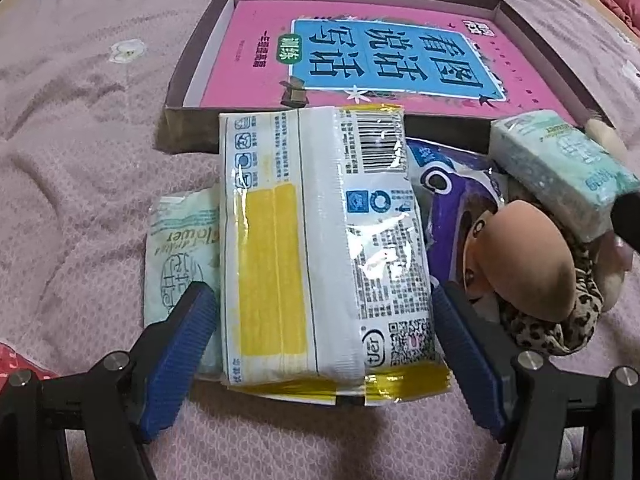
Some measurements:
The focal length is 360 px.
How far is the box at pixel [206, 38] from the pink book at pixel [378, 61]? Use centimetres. 13.4
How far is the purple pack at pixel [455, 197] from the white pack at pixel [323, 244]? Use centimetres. 5.6
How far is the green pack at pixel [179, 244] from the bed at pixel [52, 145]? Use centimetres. 14.1
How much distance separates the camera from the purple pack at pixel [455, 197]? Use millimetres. 135
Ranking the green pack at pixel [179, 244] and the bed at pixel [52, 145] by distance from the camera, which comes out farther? bed
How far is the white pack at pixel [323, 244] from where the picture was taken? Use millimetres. 116
